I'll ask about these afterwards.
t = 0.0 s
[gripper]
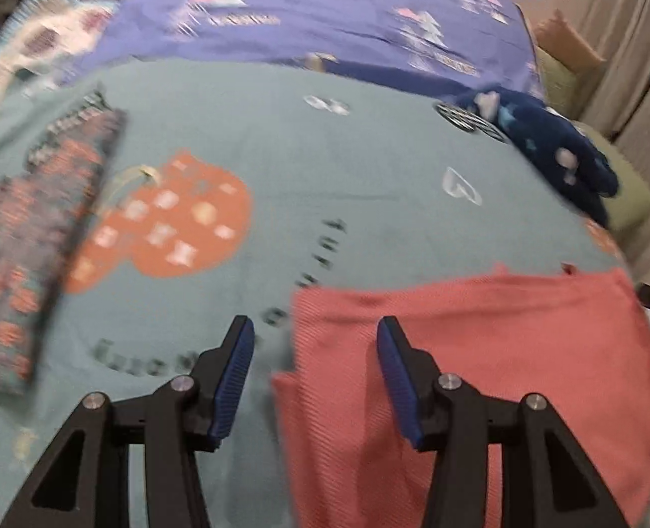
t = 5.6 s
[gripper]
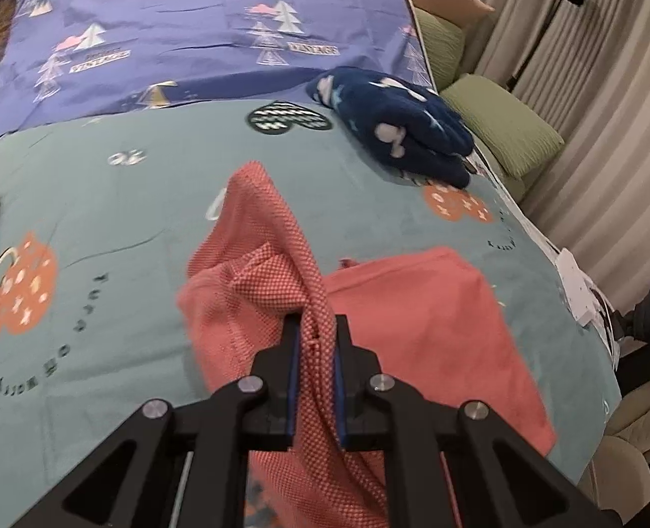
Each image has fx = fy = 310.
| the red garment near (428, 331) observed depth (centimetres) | 26.0 |
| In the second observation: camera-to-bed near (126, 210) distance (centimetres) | 25.6 |
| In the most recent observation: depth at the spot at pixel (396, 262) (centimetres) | 30.1 |
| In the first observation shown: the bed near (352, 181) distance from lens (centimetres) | 21.9 |
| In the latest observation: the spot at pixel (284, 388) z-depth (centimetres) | 7.7 |
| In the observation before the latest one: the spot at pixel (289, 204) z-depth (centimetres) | 19.3 |
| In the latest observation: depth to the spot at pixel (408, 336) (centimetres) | 25.2 |
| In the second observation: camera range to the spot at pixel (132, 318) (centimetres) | 20.0 |
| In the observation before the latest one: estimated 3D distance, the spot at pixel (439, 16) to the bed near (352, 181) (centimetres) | 93.4 |
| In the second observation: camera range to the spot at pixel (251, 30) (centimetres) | 63.6 |
